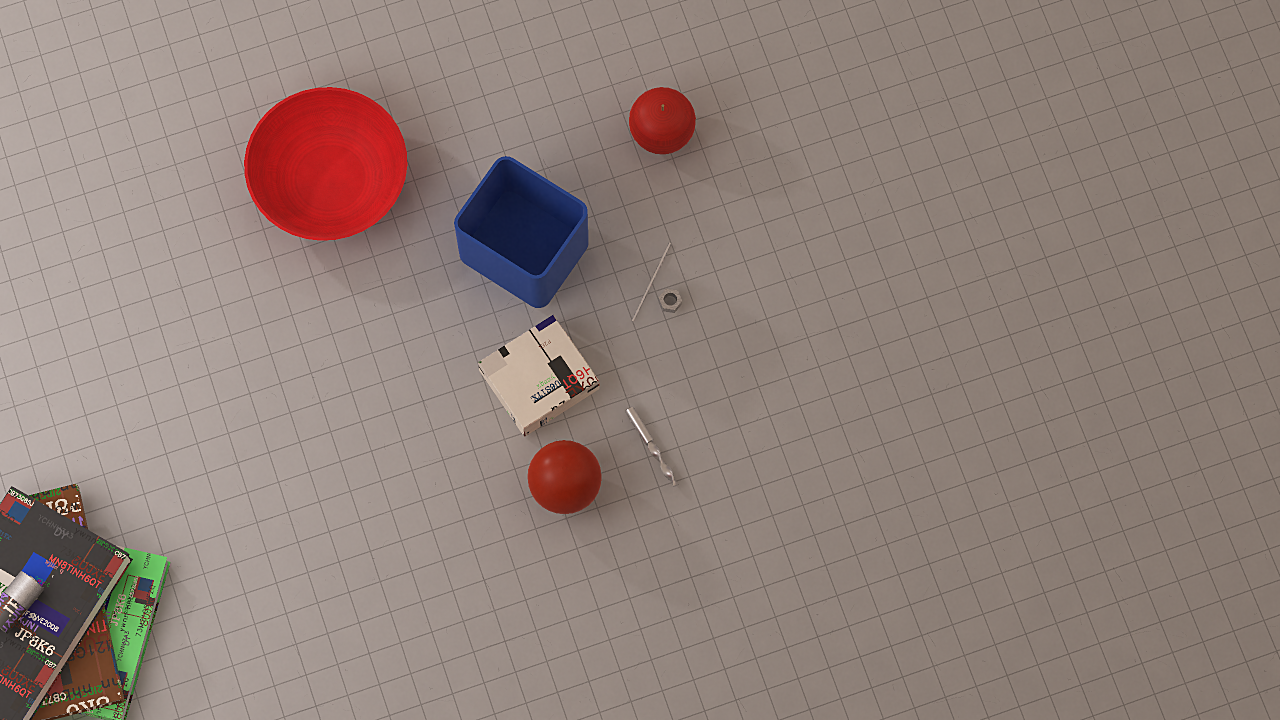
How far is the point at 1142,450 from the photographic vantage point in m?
2.643

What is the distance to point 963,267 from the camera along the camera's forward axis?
8.830ft

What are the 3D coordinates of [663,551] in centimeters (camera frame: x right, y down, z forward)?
(2.1, 17.3, 261.4)

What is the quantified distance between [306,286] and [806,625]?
0.559 m

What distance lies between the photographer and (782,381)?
265.9 cm

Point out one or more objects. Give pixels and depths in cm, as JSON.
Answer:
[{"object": "ball", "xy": [564, 477], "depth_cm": 256.5}, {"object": "battery", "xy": [17, 600], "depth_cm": 251.0}]

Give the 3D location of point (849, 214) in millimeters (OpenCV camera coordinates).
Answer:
(196, -136, 2705)

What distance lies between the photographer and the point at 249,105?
2.732m

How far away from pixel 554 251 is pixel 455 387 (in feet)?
0.521

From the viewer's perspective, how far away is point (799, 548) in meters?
2.615

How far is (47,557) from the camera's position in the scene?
8.353ft

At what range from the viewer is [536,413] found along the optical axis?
2619 millimetres

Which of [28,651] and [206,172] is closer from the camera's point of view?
[28,651]

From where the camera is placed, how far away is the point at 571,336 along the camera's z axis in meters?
2.670

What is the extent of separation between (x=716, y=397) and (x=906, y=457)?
0.598ft

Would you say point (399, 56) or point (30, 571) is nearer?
point (30, 571)

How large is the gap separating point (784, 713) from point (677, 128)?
0.547 metres

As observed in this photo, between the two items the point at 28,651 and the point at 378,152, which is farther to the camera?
the point at 378,152
